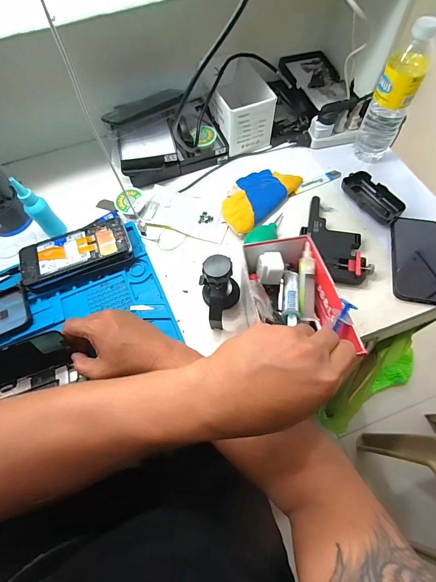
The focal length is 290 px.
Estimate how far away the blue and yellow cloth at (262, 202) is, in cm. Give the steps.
Opposite edges: (235, 233), (298, 176)
Actual span ≈ 15.4 cm
Span in pixels = √((298 - 235)² + (233 - 176)²) = 85 px
Depth = focal length · actual span / span in pixels = 290 · 15.4 / 85 = 52.5 cm
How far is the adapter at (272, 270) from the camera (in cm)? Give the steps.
Opposite edges: (270, 251), (270, 285)
Actual span ≈ 4.5 cm
Span in pixels = 285 - 251 = 34 px
Depth = focal length · actual span / span in pixels = 290 · 4.5 / 34 = 38.4 cm
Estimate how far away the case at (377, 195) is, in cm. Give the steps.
Opposite edges: (347, 176), (397, 218)
Actual span ≈ 11.4 cm
Span in pixels = √((397 - 347)² + (218 - 176)²) = 65 px
Depth = focal length · actual span / span in pixels = 290 · 11.4 / 65 = 50.9 cm
